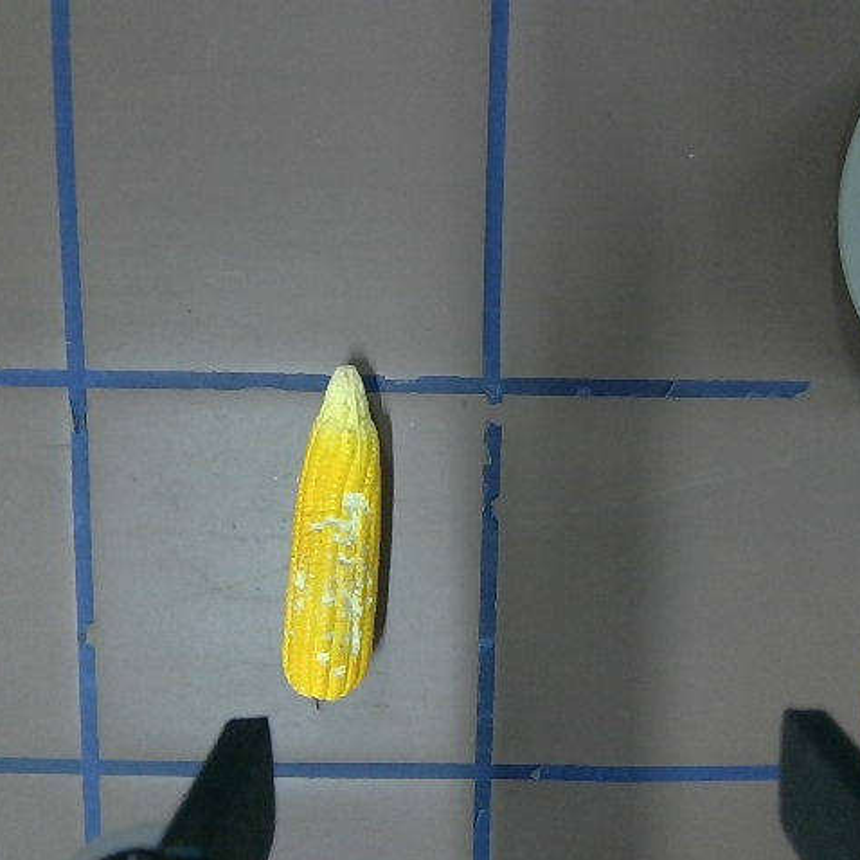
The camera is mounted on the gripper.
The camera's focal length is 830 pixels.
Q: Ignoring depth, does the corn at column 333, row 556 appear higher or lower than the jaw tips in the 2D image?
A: Higher.
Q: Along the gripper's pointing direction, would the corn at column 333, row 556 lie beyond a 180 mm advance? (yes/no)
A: Yes.
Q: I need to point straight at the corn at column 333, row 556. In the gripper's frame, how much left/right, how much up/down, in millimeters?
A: Left by 79 mm, down by 40 mm.
